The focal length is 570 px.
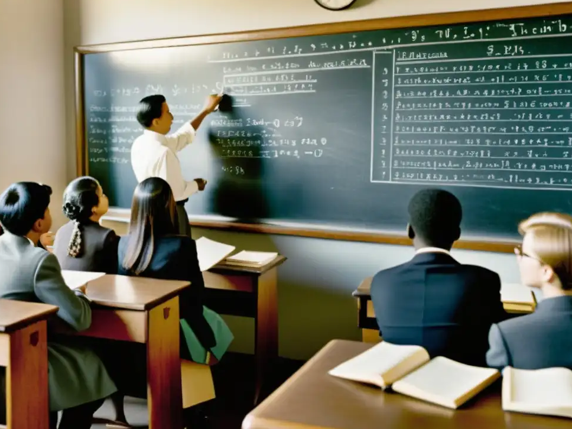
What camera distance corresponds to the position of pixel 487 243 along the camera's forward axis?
2.95m

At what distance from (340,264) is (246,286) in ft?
2.10

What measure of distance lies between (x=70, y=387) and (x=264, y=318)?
3.85ft

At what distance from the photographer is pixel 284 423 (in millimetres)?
1132

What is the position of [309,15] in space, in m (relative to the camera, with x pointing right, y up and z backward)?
(0.13, 1.15, -3.27)

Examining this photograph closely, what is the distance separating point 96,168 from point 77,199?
1.67 metres

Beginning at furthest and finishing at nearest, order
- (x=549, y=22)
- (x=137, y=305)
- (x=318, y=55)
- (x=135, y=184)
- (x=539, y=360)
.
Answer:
1. (x=135, y=184)
2. (x=318, y=55)
3. (x=549, y=22)
4. (x=137, y=305)
5. (x=539, y=360)

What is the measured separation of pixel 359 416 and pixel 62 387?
4.51 feet

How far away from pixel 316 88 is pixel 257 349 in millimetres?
1498

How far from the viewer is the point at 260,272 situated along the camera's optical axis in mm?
2905

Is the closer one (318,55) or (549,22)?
(549,22)

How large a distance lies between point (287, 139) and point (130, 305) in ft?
5.32

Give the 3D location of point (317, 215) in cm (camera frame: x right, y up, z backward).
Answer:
(19, -1, -335)

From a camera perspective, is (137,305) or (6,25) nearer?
(137,305)

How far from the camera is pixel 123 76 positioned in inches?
153

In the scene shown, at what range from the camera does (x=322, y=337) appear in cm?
345

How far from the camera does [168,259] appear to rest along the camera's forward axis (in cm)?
246

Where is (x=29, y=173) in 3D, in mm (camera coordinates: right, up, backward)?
(-1766, 283, -3921)

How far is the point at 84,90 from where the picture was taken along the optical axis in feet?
13.3

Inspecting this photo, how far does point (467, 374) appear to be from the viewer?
131 centimetres

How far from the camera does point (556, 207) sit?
2842 millimetres

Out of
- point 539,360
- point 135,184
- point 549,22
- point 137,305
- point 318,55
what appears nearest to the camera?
point 539,360

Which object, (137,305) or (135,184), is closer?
(137,305)
